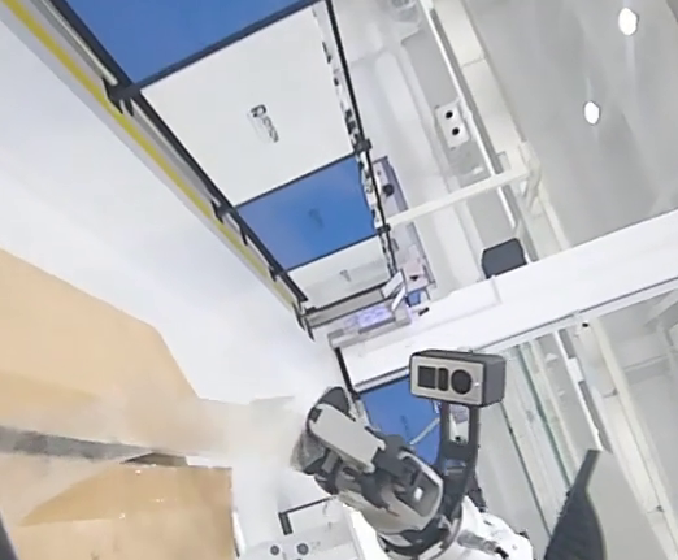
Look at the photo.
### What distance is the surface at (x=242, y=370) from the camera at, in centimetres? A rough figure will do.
Roughly 359 cm.

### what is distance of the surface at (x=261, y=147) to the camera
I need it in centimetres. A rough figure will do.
Roughly 384 cm.

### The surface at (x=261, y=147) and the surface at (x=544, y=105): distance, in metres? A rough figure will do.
Roughly 3.86 m.

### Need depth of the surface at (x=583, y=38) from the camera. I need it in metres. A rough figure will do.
Roughly 6.54 m.

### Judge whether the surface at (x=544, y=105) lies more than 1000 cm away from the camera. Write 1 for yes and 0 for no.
0

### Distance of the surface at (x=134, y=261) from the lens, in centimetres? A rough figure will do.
Roughly 263 cm.

